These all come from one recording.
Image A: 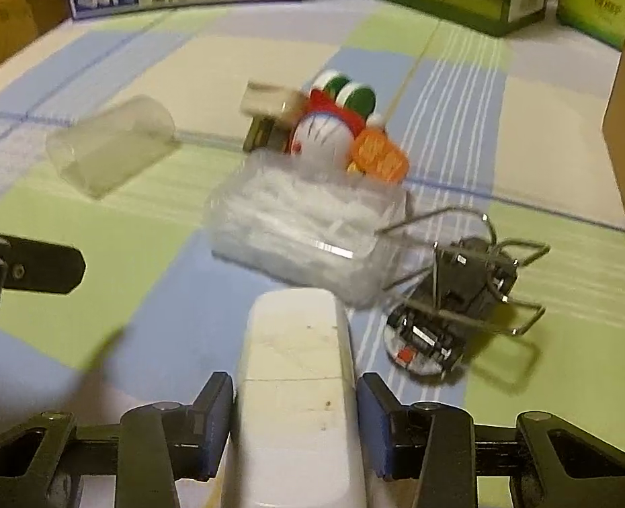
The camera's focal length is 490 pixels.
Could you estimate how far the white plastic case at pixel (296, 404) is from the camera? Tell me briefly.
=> Around 13.0 cm.
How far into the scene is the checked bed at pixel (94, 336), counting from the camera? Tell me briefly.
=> Roughly 21.0 cm.
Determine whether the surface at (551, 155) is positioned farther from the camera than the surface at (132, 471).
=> Yep.
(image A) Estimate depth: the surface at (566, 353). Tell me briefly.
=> Maybe 20.1 cm.
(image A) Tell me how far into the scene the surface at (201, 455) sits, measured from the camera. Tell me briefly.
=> Maybe 8.9 cm.
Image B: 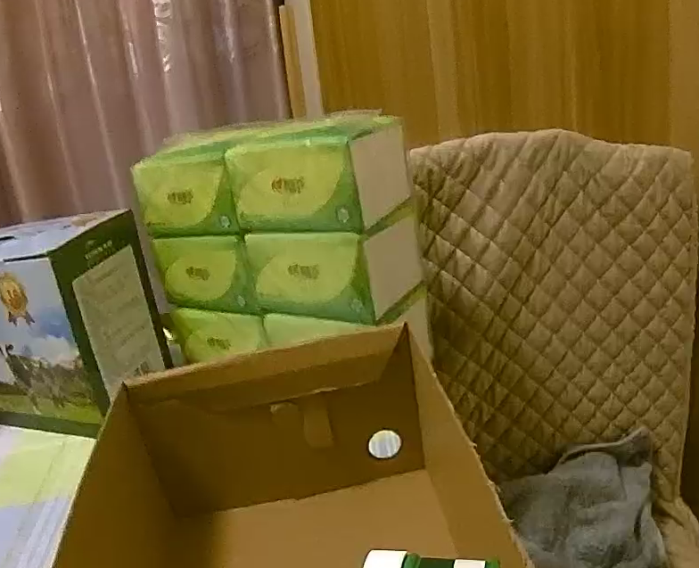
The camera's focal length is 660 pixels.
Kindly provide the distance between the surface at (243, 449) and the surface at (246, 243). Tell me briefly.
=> Approximately 21.2 cm.
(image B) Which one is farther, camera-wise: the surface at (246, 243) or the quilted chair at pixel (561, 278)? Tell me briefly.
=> The more distant is the quilted chair at pixel (561, 278).
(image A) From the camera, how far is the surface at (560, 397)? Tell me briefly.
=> The depth is 18.6 cm.
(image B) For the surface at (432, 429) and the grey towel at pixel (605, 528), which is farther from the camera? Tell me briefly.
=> The grey towel at pixel (605, 528) is farther.
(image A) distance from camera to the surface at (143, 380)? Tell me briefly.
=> The surface at (143, 380) sits about 19.6 cm away.
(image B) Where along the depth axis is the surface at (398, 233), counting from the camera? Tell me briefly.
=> It's roughly 60.2 cm from the lens.
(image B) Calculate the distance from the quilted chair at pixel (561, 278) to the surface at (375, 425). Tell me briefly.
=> roughly 38.6 cm
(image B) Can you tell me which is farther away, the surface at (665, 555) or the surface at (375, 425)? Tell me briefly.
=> The surface at (665, 555), I'd say.
